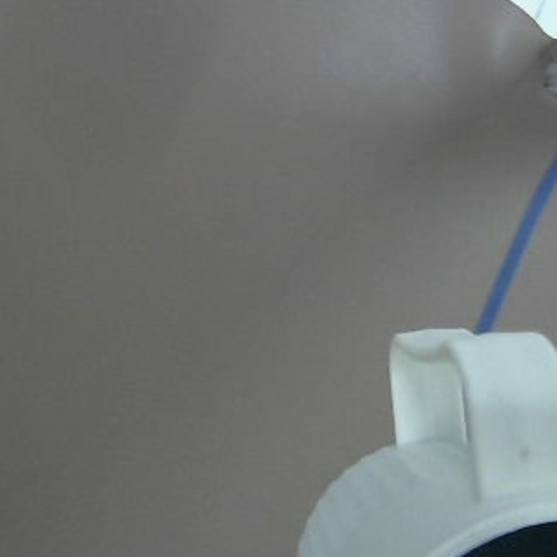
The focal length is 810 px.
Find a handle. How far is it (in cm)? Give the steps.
Position in the image: (491, 393)
Edges: (479, 336), (491, 495)
Size in the image = √((491 - 479)² + (495 - 336)²) = 159 px
Actual size ≈ 2.8 cm
Distance from the camera = focal length · actual size / size in the image = 810 · 2.8 / 159 = 14.3 cm
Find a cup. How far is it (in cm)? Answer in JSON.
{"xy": [463, 507], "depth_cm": 14.2}
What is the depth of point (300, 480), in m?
0.432
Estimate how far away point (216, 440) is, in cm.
41.9
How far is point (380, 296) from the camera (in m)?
0.446
